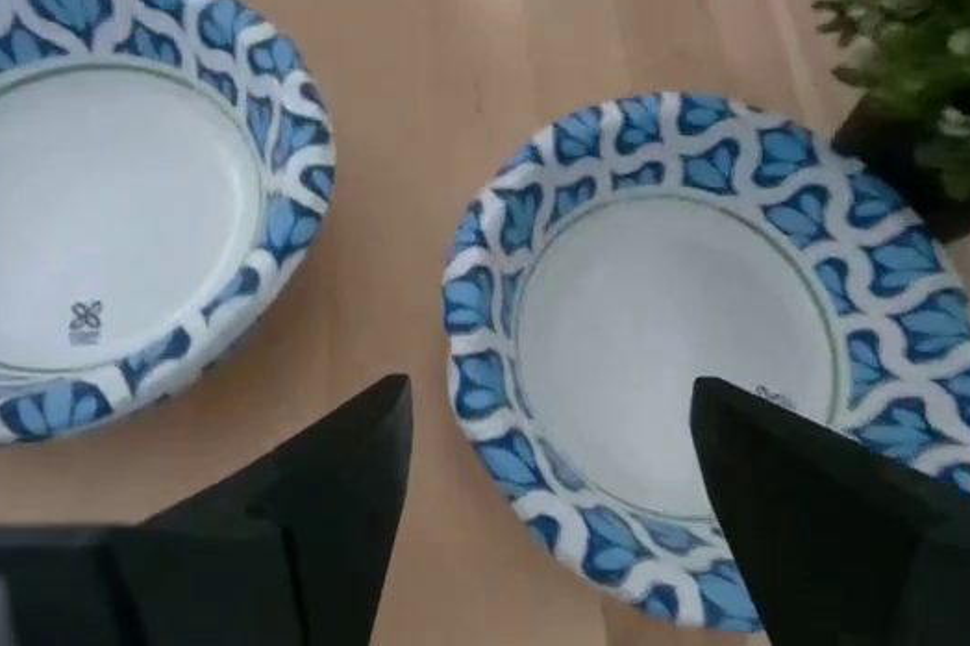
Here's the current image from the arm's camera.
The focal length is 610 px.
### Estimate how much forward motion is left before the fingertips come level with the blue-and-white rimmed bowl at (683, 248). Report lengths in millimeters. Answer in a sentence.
Looking down the gripper's axis, the fingertips are behind the blue-and-white rimmed bowl at (683, 248) by 150 mm.

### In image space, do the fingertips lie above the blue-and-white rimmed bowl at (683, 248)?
No.

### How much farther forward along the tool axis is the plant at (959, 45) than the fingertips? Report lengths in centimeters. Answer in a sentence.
For the fingertips to be even with the plant at (959, 45), the arm must advance 5.1 cm.

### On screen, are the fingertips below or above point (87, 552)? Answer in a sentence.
The fingertips appear above point (87, 552) in the photo.

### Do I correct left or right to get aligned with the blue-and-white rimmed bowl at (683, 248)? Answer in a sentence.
Relative to the end effector, the blue-and-white rimmed bowl at (683, 248) falls on the right.

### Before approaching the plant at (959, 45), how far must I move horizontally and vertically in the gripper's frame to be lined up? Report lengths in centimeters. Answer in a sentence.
The sideways and vertical offset from the gripper's axis to the plant at (959, 45) is 9.6 cm right and 6.5 cm up.

